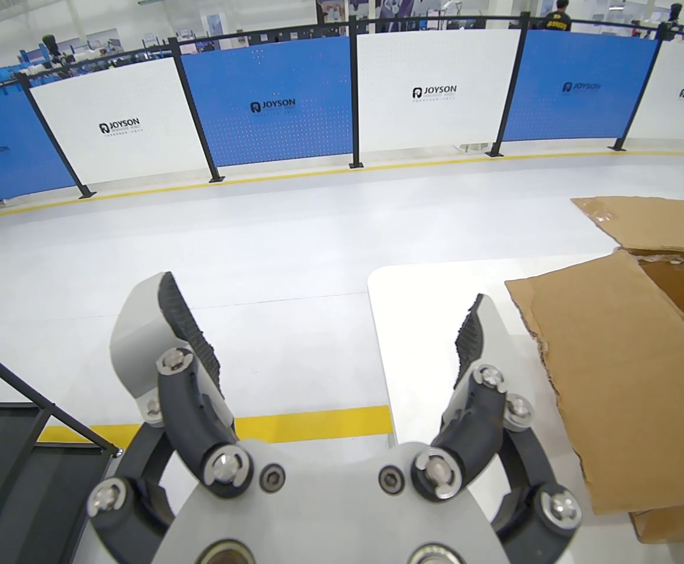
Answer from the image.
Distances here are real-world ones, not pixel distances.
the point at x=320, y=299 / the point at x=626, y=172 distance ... 3.05 m
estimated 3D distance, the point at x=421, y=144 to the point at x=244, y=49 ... 1.68 m
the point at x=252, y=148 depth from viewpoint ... 2.51 m
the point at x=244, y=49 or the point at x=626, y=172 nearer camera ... the point at x=244, y=49
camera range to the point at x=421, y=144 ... 2.65 m
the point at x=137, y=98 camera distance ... 2.15 m
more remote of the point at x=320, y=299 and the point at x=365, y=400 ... the point at x=320, y=299
